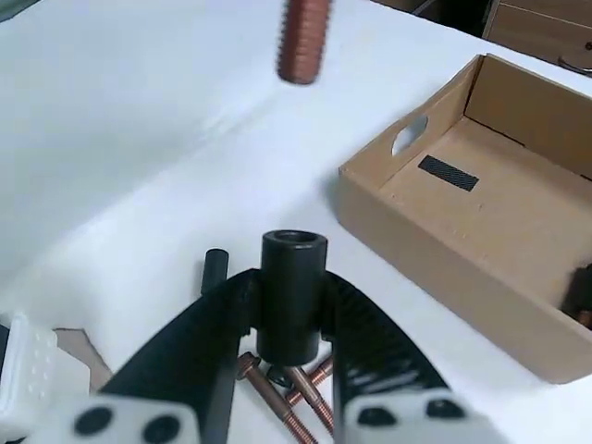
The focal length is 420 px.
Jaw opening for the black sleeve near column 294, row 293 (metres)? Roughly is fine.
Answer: Roughly 0.02m.
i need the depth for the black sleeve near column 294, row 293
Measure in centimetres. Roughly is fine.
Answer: Roughly 13cm.
